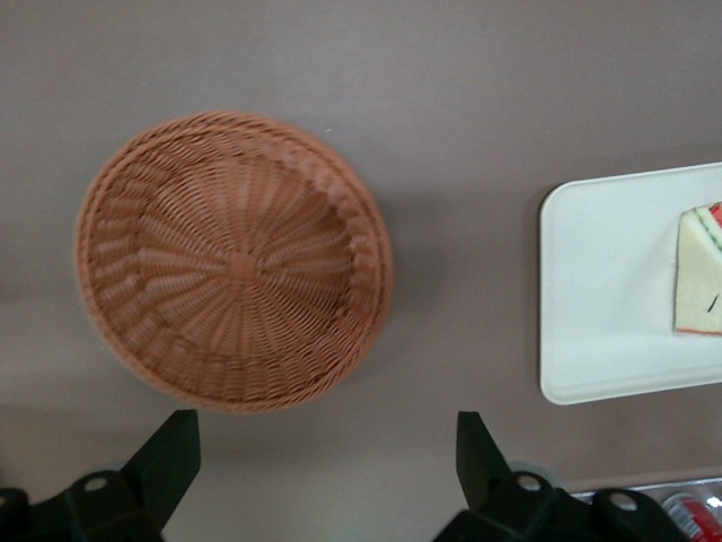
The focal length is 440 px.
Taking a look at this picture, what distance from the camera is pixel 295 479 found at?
1.807 ft

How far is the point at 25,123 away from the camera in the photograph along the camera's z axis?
41.1 cm

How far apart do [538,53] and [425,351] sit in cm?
32.7

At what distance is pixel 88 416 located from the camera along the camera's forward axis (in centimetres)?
50.8

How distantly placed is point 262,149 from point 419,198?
162 millimetres

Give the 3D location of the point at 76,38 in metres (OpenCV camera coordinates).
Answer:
(-0.259, -0.214, 0.392)

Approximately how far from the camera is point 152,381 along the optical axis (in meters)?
0.439

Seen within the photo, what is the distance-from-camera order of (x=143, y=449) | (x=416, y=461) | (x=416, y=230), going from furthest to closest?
(x=416, y=461)
(x=416, y=230)
(x=143, y=449)

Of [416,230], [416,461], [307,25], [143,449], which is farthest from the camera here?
[416,461]

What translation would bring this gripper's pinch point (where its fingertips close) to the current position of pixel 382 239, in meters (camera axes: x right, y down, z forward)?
(0.029, -0.086, 0.238)

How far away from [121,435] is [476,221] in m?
0.481

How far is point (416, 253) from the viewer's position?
0.469 meters

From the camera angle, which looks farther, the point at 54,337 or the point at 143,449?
the point at 54,337

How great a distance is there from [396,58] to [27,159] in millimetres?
367

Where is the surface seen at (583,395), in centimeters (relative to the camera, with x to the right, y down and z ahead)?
(26.9, 14.5, 53.2)

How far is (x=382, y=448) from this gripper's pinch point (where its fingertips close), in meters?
0.414

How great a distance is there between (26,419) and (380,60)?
55.8 centimetres

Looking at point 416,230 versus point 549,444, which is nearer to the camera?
point 416,230

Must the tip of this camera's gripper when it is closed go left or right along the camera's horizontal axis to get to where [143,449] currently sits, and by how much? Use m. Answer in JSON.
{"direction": "left", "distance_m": 0.049}

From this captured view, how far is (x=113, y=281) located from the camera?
426mm

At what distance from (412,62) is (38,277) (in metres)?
0.438

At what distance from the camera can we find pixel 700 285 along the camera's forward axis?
1.618 feet

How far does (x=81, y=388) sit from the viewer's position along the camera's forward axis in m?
0.497

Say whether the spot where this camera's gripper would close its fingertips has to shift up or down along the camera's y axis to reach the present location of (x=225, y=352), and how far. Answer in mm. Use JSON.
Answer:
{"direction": "down", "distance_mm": 31}

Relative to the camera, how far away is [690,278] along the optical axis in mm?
491

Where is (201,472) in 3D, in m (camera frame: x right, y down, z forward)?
(-0.202, 0.243, 0.540)
